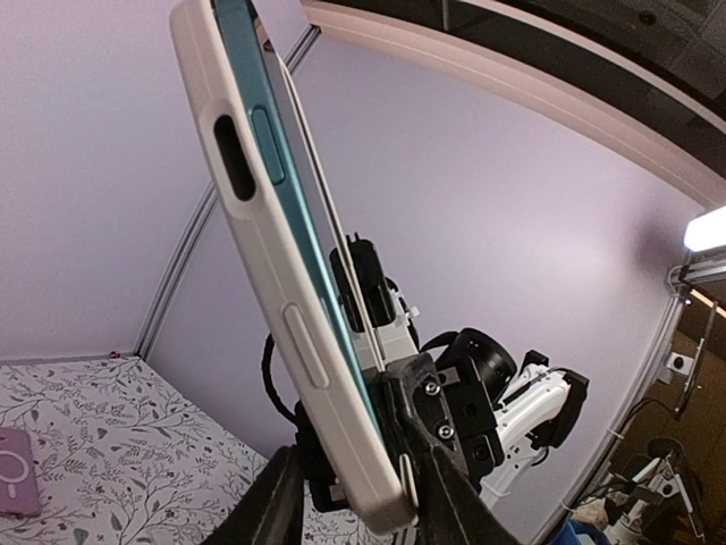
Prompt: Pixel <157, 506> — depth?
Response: 428 mm

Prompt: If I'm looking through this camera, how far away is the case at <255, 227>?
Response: 84 mm

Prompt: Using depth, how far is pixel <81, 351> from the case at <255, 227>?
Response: 846 mm

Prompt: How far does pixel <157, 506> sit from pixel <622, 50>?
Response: 2320 mm

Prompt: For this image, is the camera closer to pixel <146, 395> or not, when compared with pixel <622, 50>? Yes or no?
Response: yes

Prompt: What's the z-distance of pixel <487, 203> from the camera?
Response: 741 mm

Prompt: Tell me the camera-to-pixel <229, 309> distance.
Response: 830 mm

